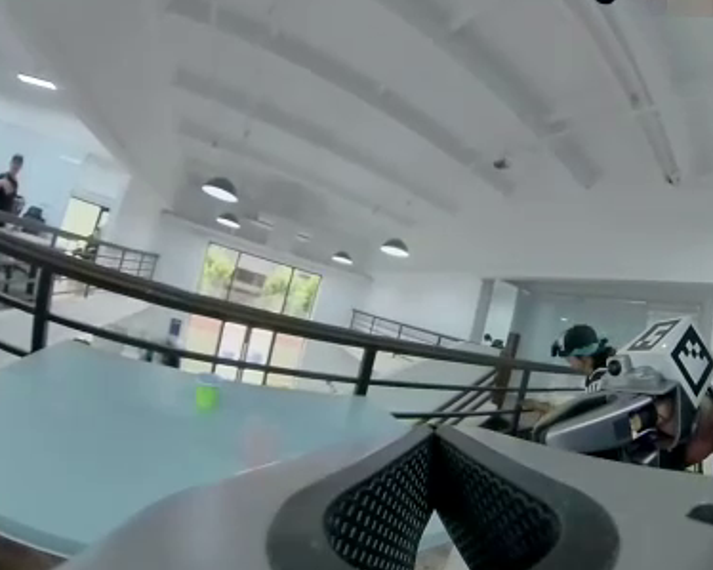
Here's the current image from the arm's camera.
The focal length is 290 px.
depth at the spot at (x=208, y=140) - 5.03 m
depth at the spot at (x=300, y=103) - 3.89 m
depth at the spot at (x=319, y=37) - 2.67 m
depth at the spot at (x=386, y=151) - 4.48 m
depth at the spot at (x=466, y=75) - 2.23 m
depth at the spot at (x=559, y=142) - 2.60 m
